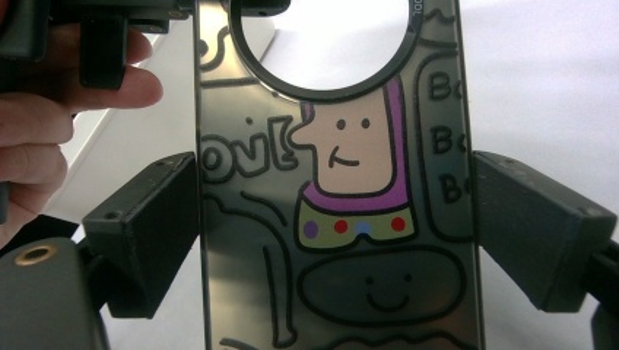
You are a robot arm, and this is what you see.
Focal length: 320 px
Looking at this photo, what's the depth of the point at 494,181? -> 8.1 cm
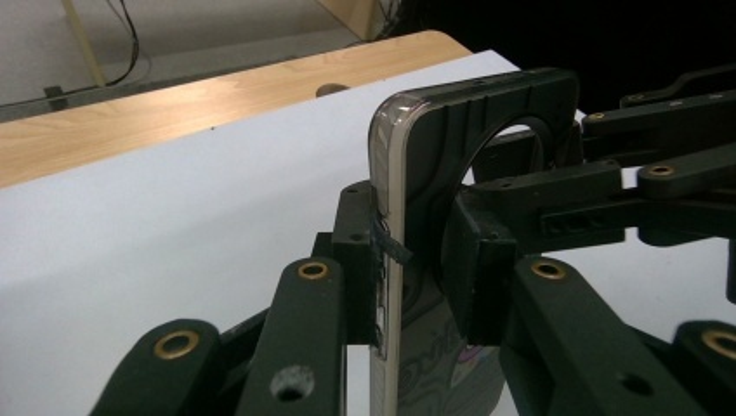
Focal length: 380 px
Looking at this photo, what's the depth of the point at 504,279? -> 7.8 cm
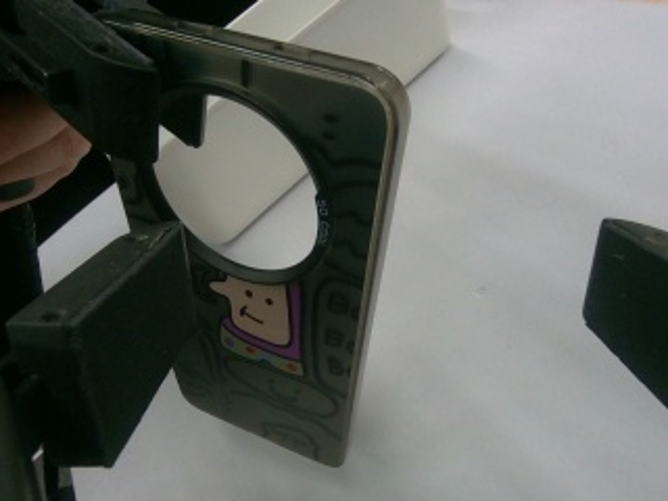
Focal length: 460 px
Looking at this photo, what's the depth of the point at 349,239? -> 10.9 cm
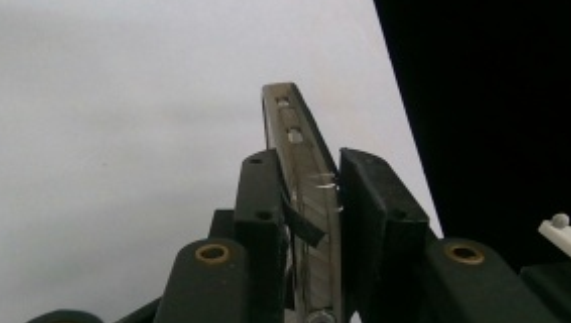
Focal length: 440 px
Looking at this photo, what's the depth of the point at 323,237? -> 9.1 cm
